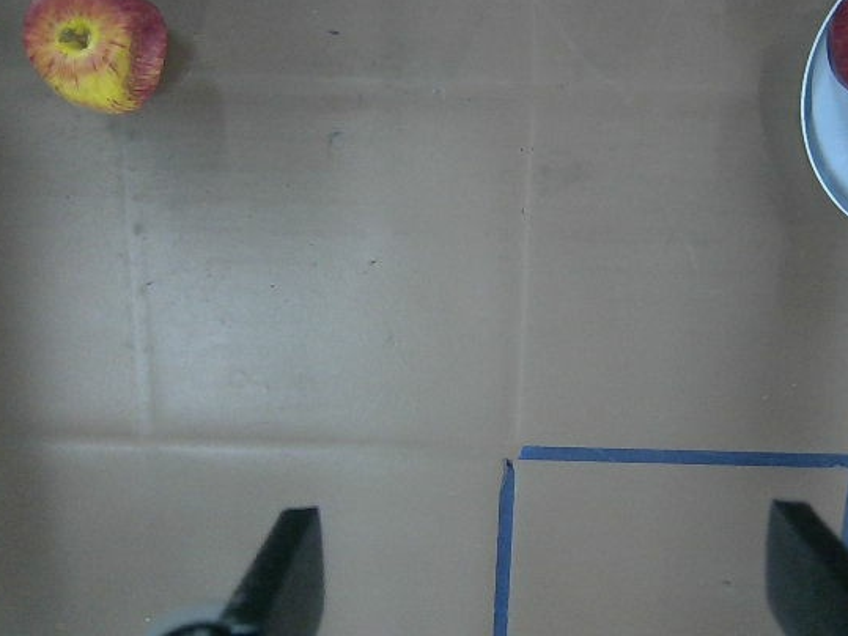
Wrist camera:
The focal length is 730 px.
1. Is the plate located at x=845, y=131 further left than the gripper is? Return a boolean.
False
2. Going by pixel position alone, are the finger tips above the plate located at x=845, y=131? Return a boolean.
False.
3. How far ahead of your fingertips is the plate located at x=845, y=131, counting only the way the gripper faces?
0.288 m in the pointing direction.
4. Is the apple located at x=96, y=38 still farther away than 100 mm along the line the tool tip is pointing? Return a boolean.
True
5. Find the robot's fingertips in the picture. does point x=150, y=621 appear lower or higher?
In the picture, point x=150, y=621 appears lower than the robot's fingertips.
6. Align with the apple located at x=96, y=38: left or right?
Going by the photo, left.
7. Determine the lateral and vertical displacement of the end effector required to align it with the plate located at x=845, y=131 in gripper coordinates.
The sideways and vertical offset from the gripper's axis to the plate located at x=845, y=131 is 0.204 m right and 0.108 m up.
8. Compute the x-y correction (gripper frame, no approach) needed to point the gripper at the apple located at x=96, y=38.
It's 0.218 m left and 0.153 m up in the gripper's frame.
